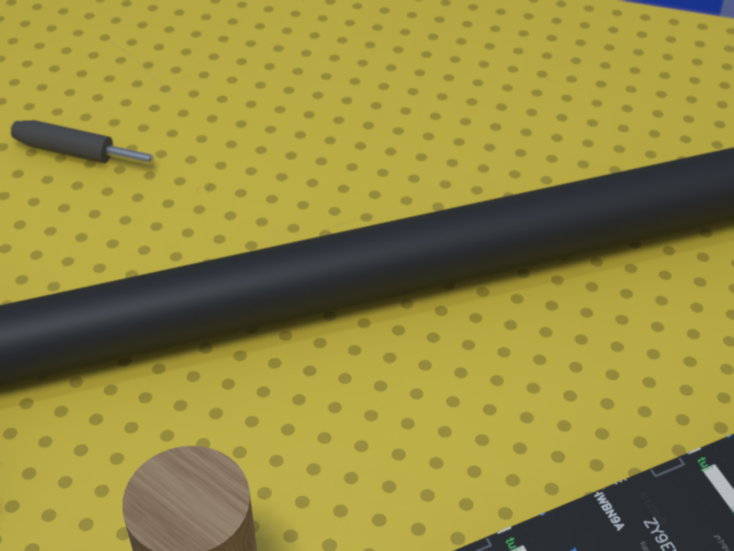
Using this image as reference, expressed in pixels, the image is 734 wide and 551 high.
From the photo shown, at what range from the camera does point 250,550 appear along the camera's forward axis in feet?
1.055

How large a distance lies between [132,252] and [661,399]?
0.183 m

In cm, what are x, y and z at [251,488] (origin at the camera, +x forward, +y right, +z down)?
(37.8, -3.4, 6.3)

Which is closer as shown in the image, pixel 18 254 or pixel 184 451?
pixel 184 451

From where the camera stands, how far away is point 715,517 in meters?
0.350

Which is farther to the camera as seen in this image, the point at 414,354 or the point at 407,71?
the point at 407,71

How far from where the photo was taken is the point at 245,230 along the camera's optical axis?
446 millimetres

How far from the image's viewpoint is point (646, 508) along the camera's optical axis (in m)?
0.352

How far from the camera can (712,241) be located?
443 mm

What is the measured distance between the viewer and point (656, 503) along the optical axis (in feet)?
1.158

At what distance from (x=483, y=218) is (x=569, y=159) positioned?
7.0 cm

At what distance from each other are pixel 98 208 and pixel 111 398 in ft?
0.274

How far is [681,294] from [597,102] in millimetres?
98

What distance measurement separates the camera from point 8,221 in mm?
449

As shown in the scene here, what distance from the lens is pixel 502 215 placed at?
416 mm

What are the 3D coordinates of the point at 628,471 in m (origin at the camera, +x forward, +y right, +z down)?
(0.382, 0.078, 0.058)
